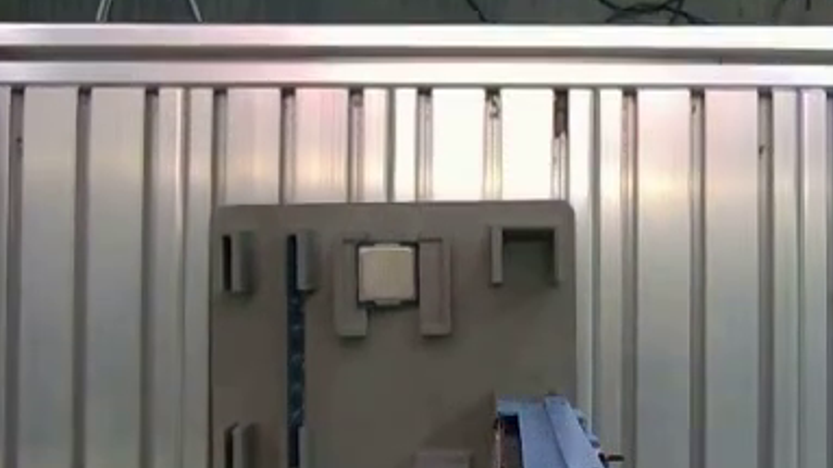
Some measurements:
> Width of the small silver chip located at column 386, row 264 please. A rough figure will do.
roughly 0.03 metres
